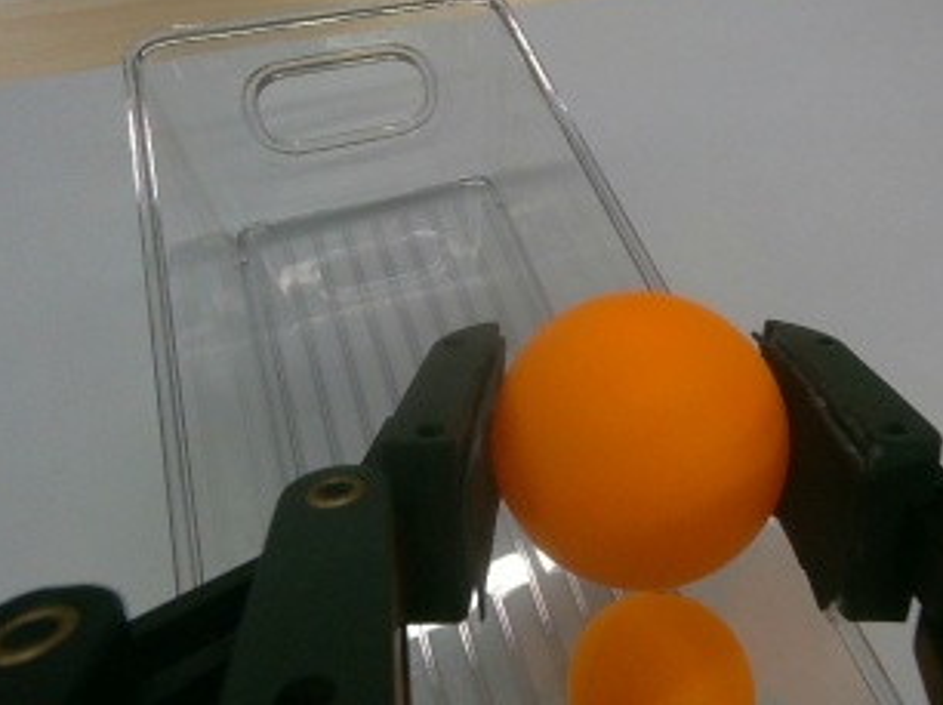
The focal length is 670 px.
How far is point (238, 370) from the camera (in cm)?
20.3
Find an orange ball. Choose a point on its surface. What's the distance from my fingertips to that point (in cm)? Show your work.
Where the fingertips would meet: at (624, 380), depth ≈ 11.4 cm
Orange ball: at (661, 651), depth ≈ 14.0 cm
Ahead = object depth - fingertip depth = 14.0 - 11.4 = 2.6 cm
Right of the fingertips ≈ 1.0 cm
Down from the fingertips ≈ 5.9 cm
Total distance = √(ahead² + right² + down²) = √(2.6² + 1.0² + 5.9²) = 6.5 cm
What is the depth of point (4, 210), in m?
0.227
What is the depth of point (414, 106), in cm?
26.8
